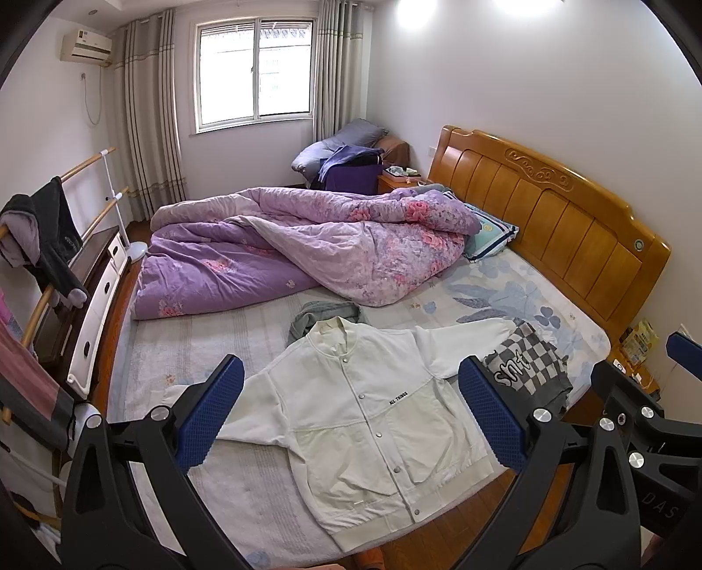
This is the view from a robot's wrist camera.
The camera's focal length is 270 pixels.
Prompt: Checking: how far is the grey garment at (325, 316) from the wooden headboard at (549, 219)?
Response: 49.1 inches

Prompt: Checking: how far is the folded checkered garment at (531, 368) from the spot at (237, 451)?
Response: 34.2 inches

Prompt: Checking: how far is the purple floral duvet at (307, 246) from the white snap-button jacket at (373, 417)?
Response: 26.0 inches

